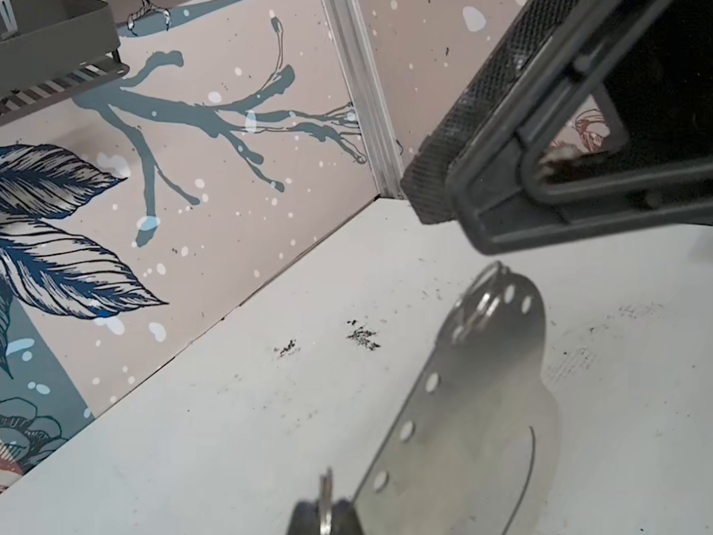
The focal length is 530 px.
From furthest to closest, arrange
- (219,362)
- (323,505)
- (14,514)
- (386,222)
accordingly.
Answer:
(386,222)
(219,362)
(14,514)
(323,505)

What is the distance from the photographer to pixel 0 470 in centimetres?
59.0

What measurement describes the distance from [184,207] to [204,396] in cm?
24.5

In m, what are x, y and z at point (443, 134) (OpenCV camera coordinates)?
(0.022, -0.033, 0.139)

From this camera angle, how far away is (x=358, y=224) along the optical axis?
0.839 m

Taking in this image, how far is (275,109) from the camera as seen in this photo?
78.4 centimetres

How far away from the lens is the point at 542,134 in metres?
0.098

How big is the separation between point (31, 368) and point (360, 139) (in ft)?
1.898

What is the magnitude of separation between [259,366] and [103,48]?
34.6 centimetres

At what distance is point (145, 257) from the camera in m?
0.678

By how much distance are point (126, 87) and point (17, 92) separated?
217 millimetres

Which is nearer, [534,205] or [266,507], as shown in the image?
[534,205]

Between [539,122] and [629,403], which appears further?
[629,403]

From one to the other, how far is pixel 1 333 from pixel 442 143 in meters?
0.612

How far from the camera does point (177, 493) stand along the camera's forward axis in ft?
1.596

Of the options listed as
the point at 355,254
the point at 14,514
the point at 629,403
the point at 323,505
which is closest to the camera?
the point at 323,505

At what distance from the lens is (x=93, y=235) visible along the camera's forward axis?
2.072ft

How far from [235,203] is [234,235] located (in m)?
0.043

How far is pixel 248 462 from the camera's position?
493mm

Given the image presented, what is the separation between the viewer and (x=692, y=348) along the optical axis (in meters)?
0.458

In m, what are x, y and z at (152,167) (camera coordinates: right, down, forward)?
(-0.265, -0.122, 0.671)

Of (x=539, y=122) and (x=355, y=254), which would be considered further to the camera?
(x=355, y=254)

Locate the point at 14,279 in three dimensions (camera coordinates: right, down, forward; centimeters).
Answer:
(-38.3, 1.2, 57.8)
